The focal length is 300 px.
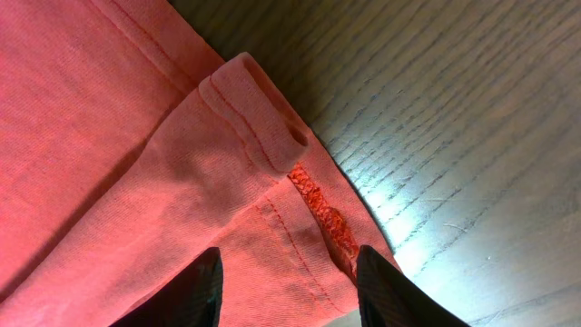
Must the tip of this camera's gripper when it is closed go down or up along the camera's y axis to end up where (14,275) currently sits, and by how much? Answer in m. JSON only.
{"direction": "down", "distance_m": 0.020}

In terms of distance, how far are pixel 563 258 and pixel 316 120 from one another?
0.129 metres

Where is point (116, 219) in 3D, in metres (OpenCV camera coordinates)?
(-0.070, 0.023, 0.120)

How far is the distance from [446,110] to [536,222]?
0.222ft

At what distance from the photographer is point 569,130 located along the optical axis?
107mm

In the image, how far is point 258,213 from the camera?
0.123 m

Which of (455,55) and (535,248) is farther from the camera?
(535,248)

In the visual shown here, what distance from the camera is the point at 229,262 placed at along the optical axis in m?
0.134

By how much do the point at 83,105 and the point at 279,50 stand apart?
0.075 metres

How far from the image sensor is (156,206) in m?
0.119

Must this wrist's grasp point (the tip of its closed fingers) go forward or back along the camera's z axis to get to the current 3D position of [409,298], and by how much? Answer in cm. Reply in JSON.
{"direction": "back", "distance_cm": 3.3}

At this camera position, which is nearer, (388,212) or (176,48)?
(176,48)

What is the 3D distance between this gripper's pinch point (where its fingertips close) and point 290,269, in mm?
41

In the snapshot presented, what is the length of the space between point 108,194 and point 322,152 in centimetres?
8.8

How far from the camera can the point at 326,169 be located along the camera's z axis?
0.115 metres

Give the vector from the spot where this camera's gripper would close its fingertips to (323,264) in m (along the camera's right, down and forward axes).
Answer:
(0.016, 0.010, 0.035)

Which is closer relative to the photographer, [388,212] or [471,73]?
[471,73]

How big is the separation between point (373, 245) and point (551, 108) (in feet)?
0.272

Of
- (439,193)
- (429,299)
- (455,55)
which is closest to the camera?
(429,299)

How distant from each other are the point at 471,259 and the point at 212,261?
116 millimetres

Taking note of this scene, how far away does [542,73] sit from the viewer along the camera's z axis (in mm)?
99

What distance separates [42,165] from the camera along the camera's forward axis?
119 mm

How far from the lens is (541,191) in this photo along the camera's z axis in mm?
117

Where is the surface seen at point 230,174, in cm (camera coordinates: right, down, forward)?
(-2.2, 0.5, 11.0)

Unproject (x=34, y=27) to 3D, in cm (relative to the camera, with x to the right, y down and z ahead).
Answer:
(-8.4, -4.5, 9.7)

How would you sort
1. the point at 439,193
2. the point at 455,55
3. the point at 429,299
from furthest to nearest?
the point at 439,193 → the point at 455,55 → the point at 429,299

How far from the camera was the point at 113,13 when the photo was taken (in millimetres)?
95
